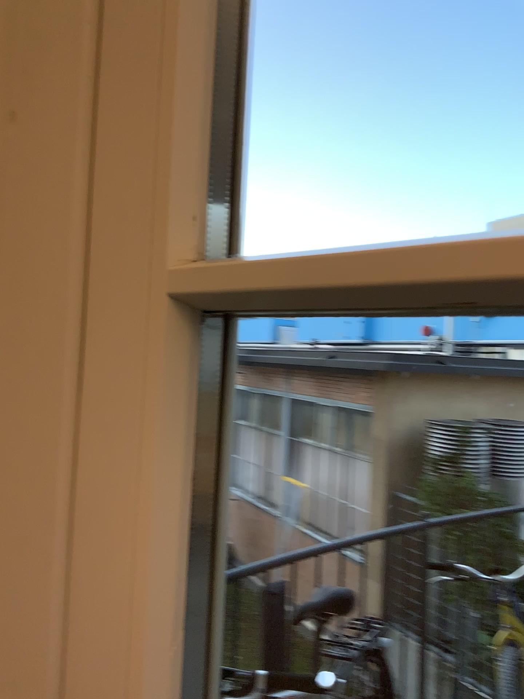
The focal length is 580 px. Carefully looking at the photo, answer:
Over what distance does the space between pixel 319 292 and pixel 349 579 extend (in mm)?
909

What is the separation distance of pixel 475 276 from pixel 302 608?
79 centimetres

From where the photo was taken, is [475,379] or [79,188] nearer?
[79,188]

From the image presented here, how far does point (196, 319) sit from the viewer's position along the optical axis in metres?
0.37

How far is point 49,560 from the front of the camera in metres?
0.41

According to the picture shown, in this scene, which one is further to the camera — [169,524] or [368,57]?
[368,57]

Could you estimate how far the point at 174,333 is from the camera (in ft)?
1.17

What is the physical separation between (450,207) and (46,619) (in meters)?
1.25

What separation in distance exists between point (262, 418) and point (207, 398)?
438mm

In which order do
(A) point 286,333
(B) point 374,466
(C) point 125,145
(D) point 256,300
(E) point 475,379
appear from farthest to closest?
(E) point 475,379 > (B) point 374,466 > (A) point 286,333 > (C) point 125,145 > (D) point 256,300

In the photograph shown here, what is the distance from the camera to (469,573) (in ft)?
4.71

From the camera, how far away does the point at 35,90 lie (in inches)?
17.8

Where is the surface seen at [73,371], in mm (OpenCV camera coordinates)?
(-132, 21, 410)

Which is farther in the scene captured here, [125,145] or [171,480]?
[125,145]

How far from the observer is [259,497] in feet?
2.66

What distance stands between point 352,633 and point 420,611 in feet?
0.89

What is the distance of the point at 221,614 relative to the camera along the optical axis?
0.40 metres

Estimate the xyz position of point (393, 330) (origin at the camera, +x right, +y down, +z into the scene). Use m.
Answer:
(0.28, -0.02, 1.23)

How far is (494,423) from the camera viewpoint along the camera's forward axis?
4.99 ft

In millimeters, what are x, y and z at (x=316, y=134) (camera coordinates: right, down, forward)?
(87, -324, 906)

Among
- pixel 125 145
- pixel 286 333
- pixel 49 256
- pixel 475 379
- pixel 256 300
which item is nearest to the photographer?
pixel 256 300

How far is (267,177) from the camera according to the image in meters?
0.83

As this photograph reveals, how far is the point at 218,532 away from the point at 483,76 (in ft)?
4.83
